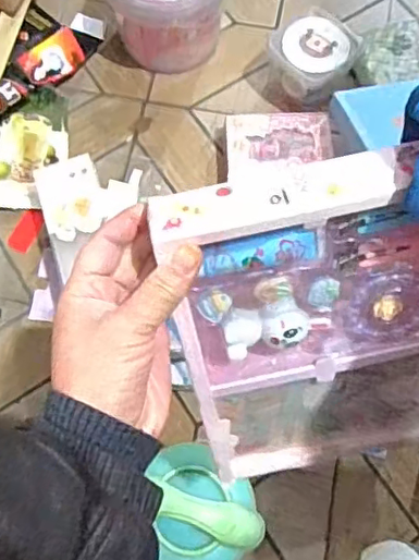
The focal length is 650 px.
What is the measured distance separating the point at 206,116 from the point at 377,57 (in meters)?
0.226

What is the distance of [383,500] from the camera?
678 millimetres

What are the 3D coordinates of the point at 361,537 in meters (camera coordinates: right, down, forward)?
(0.152, 0.256, 0.670)

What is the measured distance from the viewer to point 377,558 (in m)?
0.634

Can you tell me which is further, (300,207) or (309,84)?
(309,84)

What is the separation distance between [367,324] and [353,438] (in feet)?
0.398

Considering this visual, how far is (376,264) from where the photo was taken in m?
0.375

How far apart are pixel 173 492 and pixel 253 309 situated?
235mm

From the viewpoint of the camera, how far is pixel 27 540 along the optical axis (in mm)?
272

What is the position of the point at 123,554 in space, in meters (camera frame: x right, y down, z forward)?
(-0.038, 0.119, 0.289)

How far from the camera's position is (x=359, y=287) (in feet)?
1.267

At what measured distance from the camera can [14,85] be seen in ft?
2.443

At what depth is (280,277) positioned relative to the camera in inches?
14.55

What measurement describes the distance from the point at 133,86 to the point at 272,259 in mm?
545

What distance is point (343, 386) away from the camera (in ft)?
1.481

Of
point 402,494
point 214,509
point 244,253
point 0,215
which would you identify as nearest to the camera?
point 244,253

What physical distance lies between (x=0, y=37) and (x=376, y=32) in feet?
1.524

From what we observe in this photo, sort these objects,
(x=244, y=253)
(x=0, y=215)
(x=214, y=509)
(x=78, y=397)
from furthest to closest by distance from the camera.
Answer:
(x=0, y=215) > (x=214, y=509) > (x=244, y=253) > (x=78, y=397)

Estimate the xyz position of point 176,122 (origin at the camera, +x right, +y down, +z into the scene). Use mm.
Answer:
(-42, -201, 815)

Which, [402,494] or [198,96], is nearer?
[402,494]

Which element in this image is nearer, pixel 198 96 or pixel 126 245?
pixel 126 245

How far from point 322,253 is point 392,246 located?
4.0 cm

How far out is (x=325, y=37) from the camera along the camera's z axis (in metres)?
0.763
